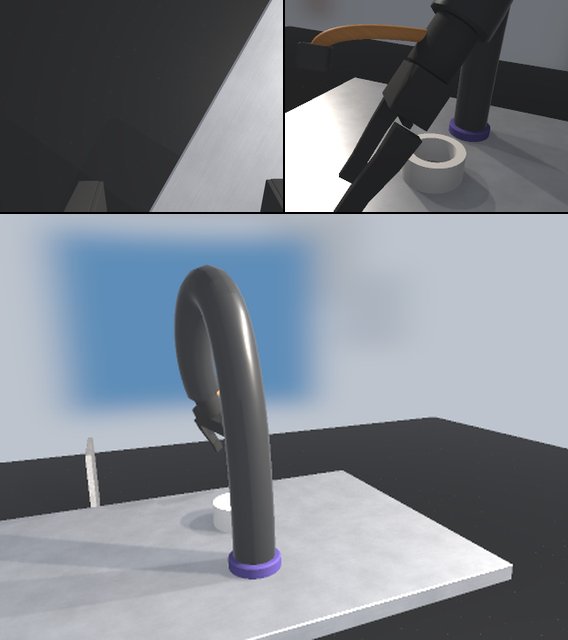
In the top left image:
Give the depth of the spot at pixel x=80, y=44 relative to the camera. Around 135.6cm.
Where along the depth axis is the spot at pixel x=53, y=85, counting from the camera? Around 136.5cm.
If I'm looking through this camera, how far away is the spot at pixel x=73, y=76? Around 133.9cm.
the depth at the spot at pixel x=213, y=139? Around 21.5cm.
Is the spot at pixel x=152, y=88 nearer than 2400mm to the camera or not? Yes.
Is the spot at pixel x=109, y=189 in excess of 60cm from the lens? Yes.
